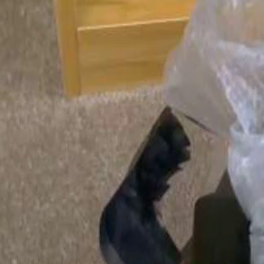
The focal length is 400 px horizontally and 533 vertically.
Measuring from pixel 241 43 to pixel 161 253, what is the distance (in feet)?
0.19

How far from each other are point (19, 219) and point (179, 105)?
0.34m

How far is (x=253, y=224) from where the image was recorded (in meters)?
0.10

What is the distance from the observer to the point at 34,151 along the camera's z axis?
1.509ft

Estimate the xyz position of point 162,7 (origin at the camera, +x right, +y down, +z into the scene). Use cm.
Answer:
(3.3, -9.5, 42.6)

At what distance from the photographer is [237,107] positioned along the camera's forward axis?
0.11 meters

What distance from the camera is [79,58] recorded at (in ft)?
1.44

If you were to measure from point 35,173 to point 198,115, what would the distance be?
34.9 centimetres

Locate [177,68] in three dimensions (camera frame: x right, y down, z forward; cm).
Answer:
(1.5, -1.5, 13.2)

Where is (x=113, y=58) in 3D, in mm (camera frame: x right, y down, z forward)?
(-18, -57, 445)

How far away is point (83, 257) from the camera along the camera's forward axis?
42.2cm

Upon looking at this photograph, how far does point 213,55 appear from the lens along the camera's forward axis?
0.12 metres

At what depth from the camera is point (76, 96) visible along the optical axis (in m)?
0.49

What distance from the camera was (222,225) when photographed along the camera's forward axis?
107 mm

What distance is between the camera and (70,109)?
0.48m
